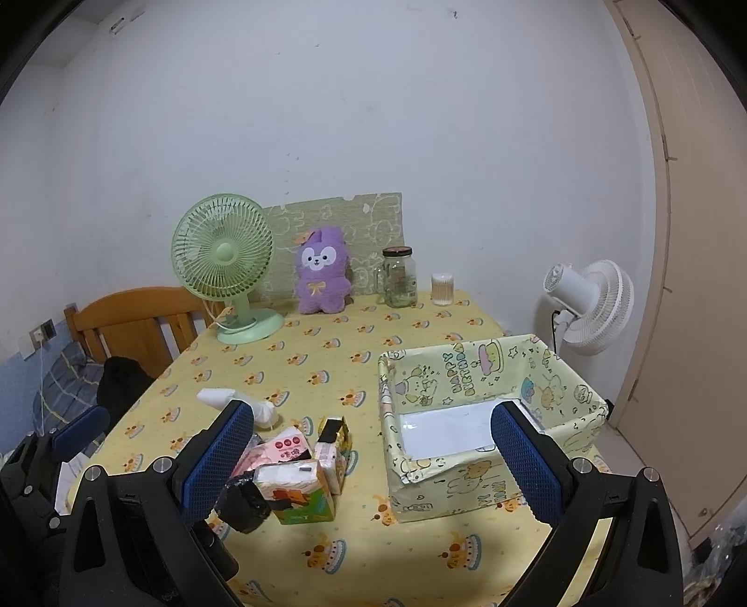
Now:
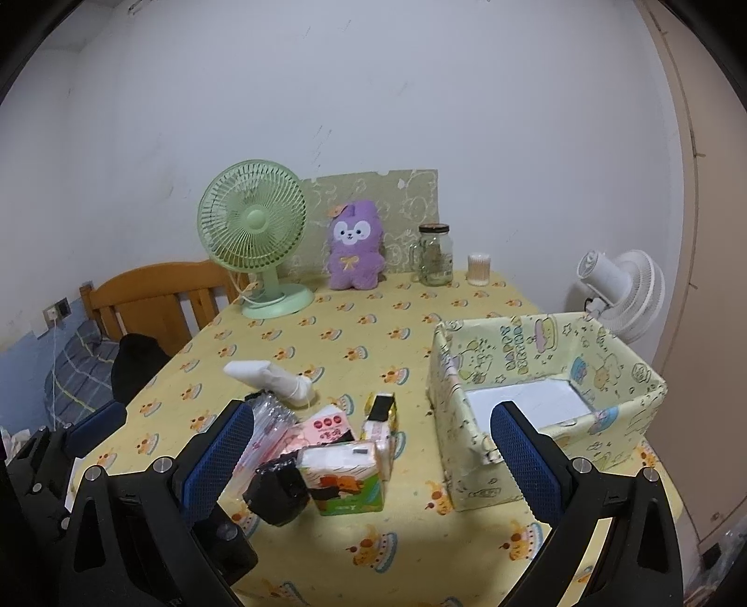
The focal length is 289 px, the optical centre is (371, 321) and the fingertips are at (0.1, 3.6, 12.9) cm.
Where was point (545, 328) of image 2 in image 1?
[489, 352]
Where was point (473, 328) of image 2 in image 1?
[415, 357]
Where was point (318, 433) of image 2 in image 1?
[279, 452]
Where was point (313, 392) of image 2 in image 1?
[277, 416]
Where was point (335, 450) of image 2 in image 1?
[284, 468]
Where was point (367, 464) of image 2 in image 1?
[309, 480]
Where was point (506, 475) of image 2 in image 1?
[433, 492]
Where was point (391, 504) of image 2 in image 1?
[341, 515]
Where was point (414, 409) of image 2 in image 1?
[367, 430]
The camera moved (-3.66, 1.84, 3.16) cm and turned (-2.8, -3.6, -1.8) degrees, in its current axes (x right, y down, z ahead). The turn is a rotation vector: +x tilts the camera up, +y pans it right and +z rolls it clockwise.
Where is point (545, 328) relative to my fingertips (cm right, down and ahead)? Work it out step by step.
Same point in image 1: (489, 352)
Lens distortion: too large to triangulate
Estimated depth ≈ 28.2 cm
Right of the camera ≈ 19.6 cm
Down from the camera ≈ 0.7 cm
Offset = (right, down, depth) - fingertips = (19.6, 0.7, 28.2) - (0.1, 3.6, 12.9) = (19.5, -2.9, 15.3) cm
Would the fingertips close on that exact spot? no
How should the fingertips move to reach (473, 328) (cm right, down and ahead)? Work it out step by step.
Same point in image 1: (415, 357)
Lens distortion: too large to triangulate
Estimated depth ≈ 28.5 cm
Right of the camera ≈ 10.6 cm
Down from the camera ≈ 0.7 cm
Offset = (right, down, depth) - fingertips = (10.6, 0.7, 28.5) - (0.1, 3.6, 12.9) = (10.5, -2.9, 15.6) cm
Would the fingertips close on that exact spot? no
